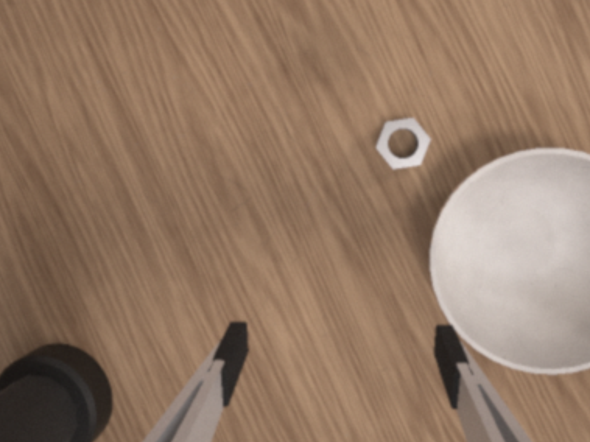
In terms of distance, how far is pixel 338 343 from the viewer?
0.931 feet

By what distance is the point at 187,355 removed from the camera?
1.039 feet

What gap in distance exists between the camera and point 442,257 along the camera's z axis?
0.745ft

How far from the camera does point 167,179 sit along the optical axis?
289mm

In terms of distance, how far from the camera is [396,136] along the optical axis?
0.238 meters

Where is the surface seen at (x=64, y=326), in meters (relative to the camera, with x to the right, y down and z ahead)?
(-0.180, 0.078, 0.338)

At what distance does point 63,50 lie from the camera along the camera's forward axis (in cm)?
28.7

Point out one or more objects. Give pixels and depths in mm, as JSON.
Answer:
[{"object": "bowl", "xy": [550, 260], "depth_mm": 228}, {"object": "nut", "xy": [419, 150], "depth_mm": 221}]

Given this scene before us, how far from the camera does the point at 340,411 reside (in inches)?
11.63

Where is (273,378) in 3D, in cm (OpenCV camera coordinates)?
(-1.1, 11.7, 30.3)

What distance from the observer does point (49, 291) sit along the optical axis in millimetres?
335
